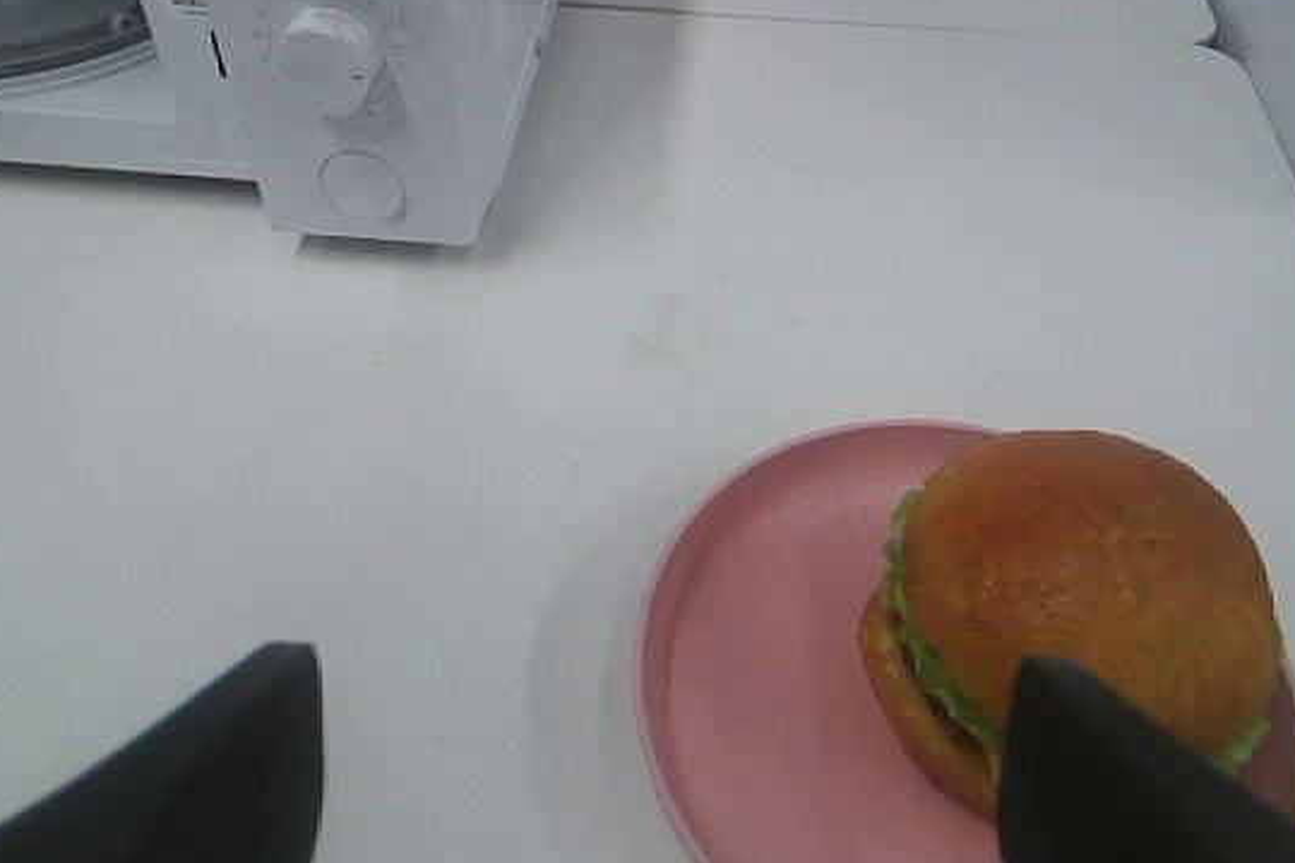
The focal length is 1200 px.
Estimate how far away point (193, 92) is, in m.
0.483
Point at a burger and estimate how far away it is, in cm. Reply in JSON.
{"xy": [1070, 573], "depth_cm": 30.2}
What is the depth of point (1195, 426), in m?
0.479
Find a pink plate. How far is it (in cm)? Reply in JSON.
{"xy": [762, 683], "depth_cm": 38.4}
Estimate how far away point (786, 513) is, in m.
0.424
